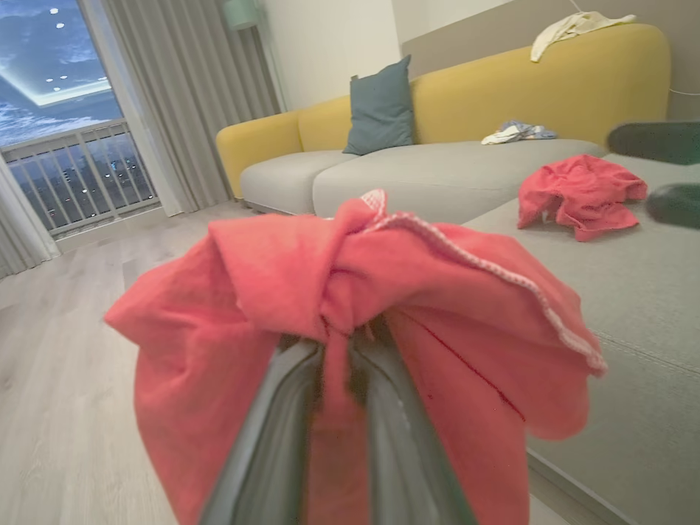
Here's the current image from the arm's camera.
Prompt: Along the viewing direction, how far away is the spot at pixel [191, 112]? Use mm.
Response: It's roughly 3481mm from the lens.

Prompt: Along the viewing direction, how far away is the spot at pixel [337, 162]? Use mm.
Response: It's roughly 1885mm from the lens.

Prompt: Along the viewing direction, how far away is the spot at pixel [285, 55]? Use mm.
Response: It's roughly 3502mm from the lens.

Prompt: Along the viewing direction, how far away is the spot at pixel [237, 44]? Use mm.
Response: It's roughly 3588mm from the lens.

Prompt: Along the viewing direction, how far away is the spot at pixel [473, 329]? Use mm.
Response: It's roughly 104mm from the lens.

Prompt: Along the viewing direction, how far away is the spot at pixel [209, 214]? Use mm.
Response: It's roughly 3236mm from the lens.

